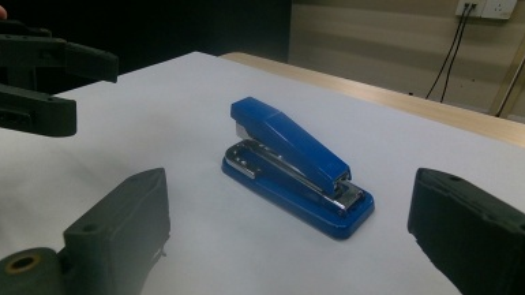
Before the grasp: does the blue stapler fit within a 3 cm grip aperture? No.
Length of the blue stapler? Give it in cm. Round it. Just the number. 13
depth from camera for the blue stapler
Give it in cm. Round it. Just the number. 24
